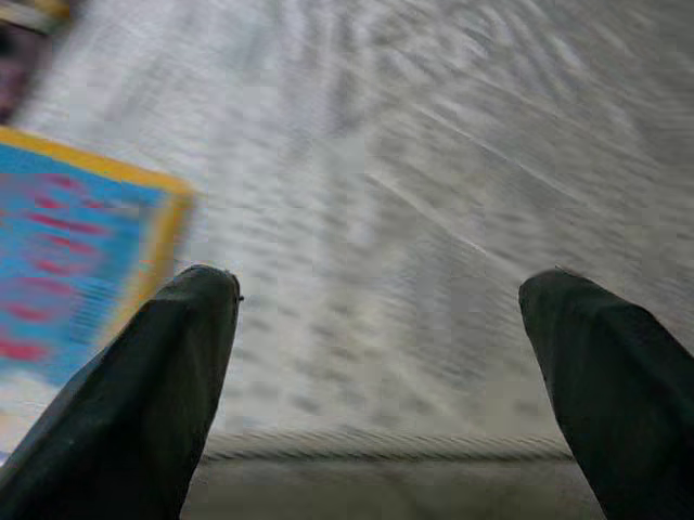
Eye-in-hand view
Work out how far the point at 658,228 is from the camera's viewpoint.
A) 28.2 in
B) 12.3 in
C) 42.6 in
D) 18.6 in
B

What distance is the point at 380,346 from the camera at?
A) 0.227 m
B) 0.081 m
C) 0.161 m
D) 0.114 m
A

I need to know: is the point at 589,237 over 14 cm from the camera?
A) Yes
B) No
A

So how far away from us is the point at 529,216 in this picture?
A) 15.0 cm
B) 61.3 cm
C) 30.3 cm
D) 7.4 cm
C

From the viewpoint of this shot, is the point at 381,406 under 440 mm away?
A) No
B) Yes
B

